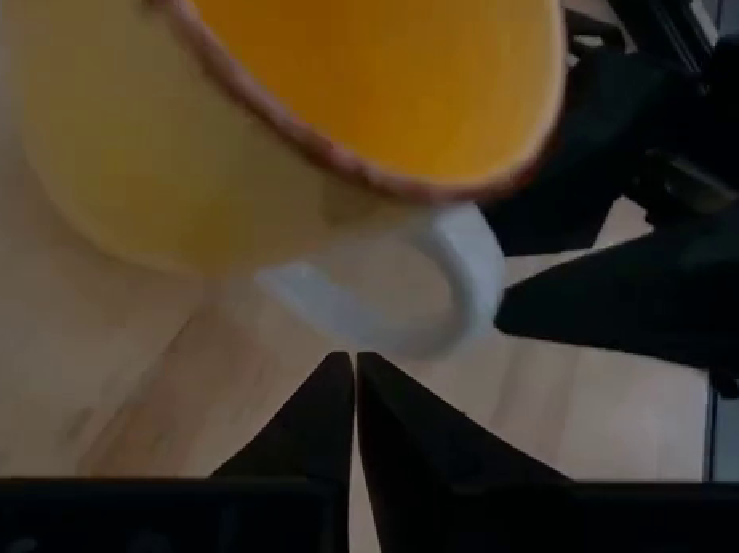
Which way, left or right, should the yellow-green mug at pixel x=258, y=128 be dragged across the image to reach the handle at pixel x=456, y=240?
Right.
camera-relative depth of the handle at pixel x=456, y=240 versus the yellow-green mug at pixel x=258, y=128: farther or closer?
Farther.
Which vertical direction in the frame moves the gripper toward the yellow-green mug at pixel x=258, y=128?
Up.
